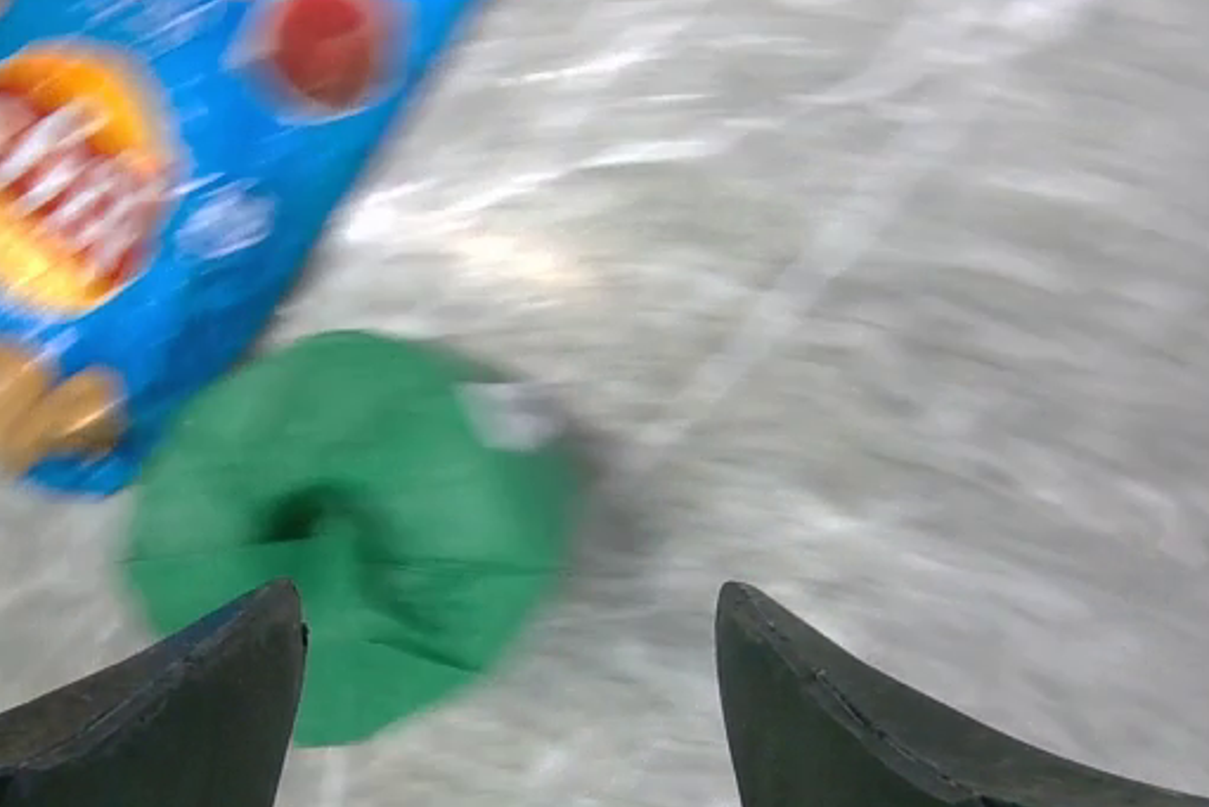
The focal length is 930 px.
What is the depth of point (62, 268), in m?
0.355
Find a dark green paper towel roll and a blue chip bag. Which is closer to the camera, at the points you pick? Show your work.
Dark green paper towel roll: at (370, 469), depth ~ 24.2 cm
Blue chip bag: at (124, 152), depth ~ 34.3 cm
Comparison: 24.2 < 34.3
Closer: dark green paper towel roll
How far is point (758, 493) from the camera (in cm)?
33.6
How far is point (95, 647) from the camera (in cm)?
39.3
